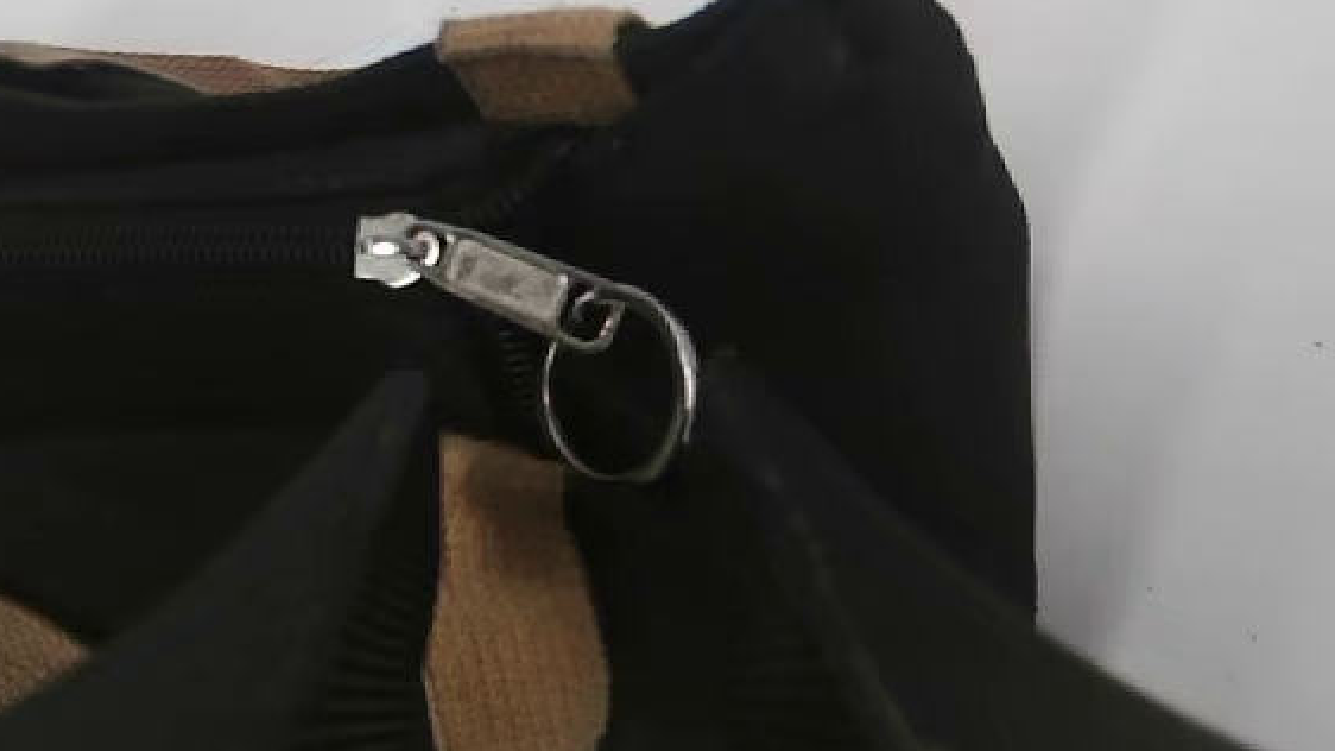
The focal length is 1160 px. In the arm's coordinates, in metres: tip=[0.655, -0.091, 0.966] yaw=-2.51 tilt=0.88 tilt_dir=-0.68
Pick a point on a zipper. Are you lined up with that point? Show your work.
Zipper: pixel (100, 236)
Where the gripper would land, going straight down: (586, 477)
Error right in the picture ≈ -0.056 m
Error up in the picture ≈ 0.030 m
Picture right, in the arm's axes = (cos(yaw), sin(yaw)) = (cos(-2.51), sin(-2.51)) = (-0.807, -0.590)
Picture up, in the arm's axes = (-sin(yaw), cos(yaw)) = (0.590, -0.807)
Move = error right · picture right + error up · picture up = -0.056 · (-0.807, -0.590) + 0.030 · (0.590, -0.807) = (0.063, 0.009) m
Goal = tip + move = (0.655, -0.091) + (0.063, 0.009) = (0.718, -0.082) m
Length of the move = √(0.063² + 0.009²) = 0.064 m
Lined up (within 0.02 m)? 0.064 ≥ 0.02, so no
